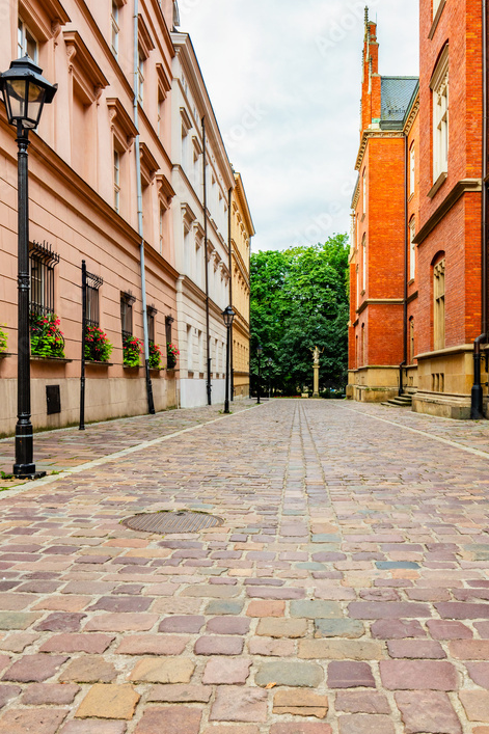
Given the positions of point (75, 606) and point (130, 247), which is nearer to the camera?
point (75, 606)

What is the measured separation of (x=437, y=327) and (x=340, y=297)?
38.2m

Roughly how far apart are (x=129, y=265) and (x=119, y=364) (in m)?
3.19

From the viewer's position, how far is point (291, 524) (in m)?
4.55

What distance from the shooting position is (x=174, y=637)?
258cm

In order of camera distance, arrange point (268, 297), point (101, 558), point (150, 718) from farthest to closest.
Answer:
point (268, 297) → point (101, 558) → point (150, 718)

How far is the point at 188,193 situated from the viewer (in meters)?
26.1

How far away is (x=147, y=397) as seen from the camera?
1876cm

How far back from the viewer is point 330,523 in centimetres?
457

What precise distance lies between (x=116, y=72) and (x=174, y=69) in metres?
8.39

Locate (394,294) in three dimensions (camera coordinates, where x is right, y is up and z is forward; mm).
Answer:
(7399, 3580, 31820)

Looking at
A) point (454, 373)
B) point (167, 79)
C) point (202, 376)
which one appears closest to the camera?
point (454, 373)

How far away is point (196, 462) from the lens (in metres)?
7.97

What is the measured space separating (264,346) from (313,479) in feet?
165

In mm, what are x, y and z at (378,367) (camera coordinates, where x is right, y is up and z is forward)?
(6591, -11, 31599)

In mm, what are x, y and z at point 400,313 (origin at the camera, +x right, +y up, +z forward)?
(7703, 2656, 31782)

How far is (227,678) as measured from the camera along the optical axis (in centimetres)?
224

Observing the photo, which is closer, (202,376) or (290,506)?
(290,506)

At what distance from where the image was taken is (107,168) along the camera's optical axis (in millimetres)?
16289

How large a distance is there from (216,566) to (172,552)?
14.6 inches

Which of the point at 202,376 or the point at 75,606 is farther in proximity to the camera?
the point at 202,376

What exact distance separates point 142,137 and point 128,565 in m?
18.4

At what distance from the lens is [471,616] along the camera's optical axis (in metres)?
2.77
